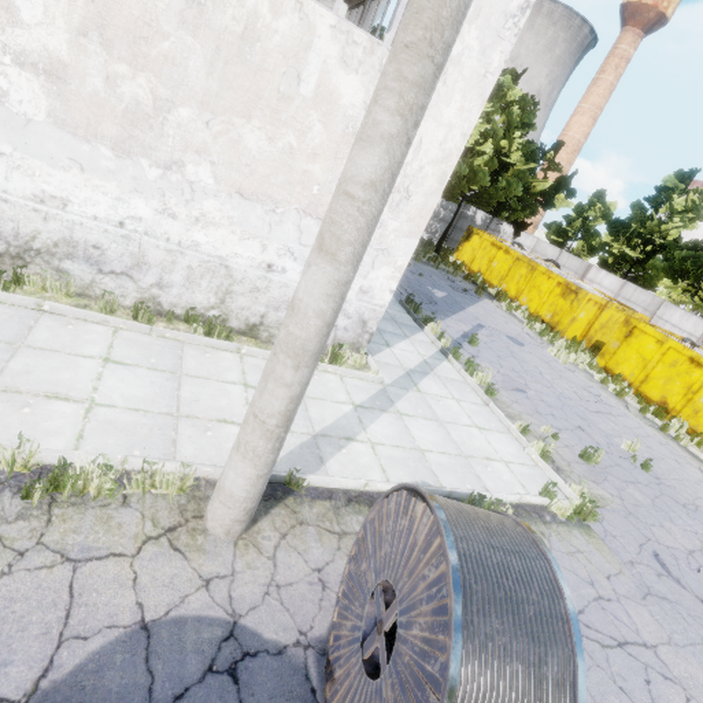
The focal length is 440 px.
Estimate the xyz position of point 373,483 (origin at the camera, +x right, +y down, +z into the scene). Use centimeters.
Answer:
(31, 183, 607)

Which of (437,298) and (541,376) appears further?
(437,298)

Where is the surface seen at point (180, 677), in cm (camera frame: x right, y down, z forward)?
(-131, 250, 338)

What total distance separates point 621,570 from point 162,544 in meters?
6.86

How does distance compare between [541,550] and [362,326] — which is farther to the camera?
[362,326]

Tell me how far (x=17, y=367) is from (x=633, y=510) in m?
10.9

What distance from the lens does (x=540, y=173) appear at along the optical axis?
242 feet

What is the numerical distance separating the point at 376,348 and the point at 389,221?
3.52 metres

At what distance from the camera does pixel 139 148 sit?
6.53m

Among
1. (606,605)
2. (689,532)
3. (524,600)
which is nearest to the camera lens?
(524,600)

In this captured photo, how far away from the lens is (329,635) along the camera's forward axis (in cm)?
399

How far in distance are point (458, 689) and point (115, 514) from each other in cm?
351

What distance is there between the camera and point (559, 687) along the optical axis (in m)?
2.46

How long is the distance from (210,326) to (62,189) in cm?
292

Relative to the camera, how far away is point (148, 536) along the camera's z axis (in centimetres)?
426

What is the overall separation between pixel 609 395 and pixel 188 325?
1512 centimetres

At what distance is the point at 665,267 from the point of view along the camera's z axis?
1048 inches

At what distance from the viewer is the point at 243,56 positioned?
6.30 metres

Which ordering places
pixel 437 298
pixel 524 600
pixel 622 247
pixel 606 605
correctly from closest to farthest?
pixel 524 600 → pixel 606 605 → pixel 437 298 → pixel 622 247

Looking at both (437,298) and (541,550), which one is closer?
(541,550)

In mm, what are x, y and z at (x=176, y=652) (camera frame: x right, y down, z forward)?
(-1391, 2399, 3510)

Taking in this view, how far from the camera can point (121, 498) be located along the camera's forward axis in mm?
4498

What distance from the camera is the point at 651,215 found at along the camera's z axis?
2906 cm
